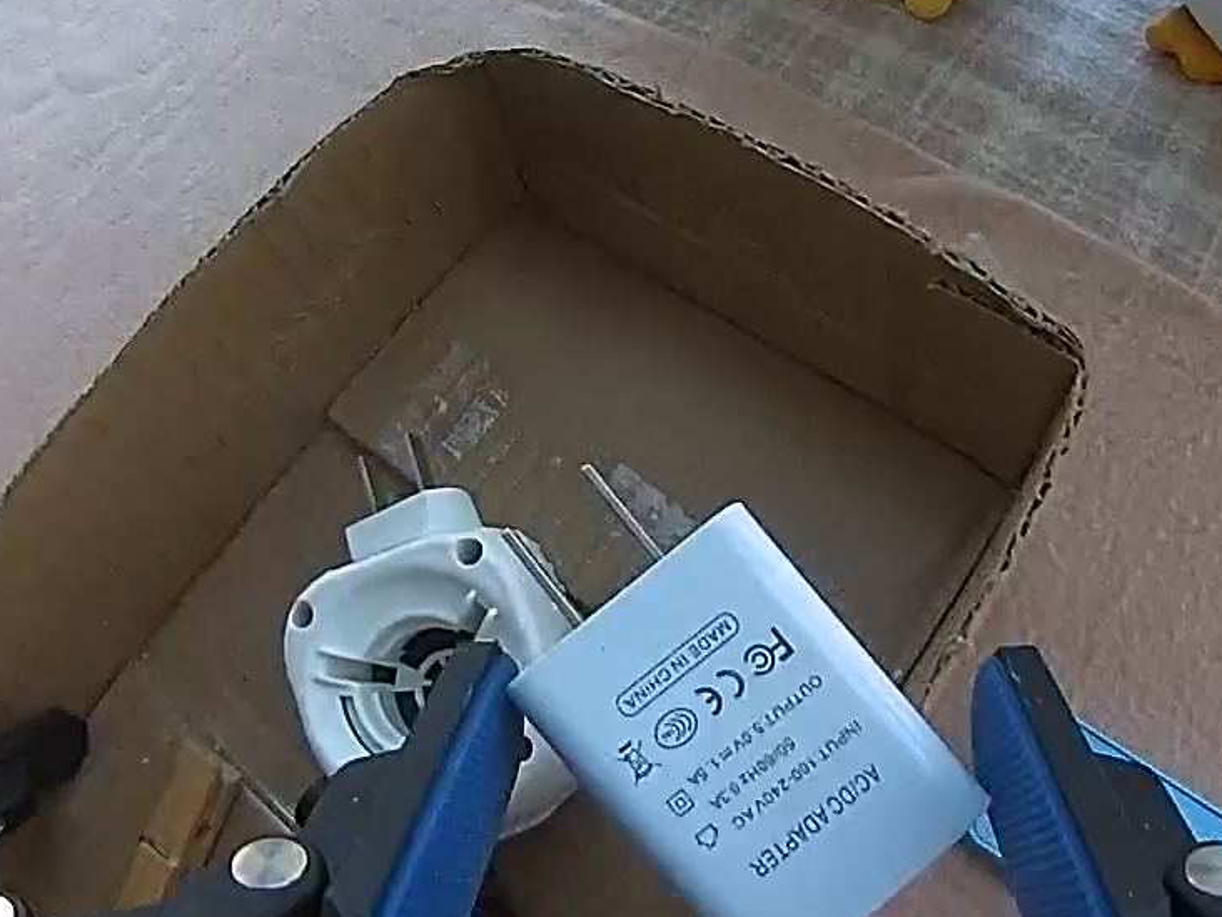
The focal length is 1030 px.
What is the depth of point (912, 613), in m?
0.217
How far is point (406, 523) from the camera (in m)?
0.199
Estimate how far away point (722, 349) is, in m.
0.252
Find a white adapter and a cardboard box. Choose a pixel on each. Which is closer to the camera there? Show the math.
White adapter: pixel (715, 705), depth ≈ 10.7 cm
Cardboard box: pixel (538, 269), depth ≈ 26.5 cm
Compare the depths: 10.7 < 26.5
Closer: white adapter
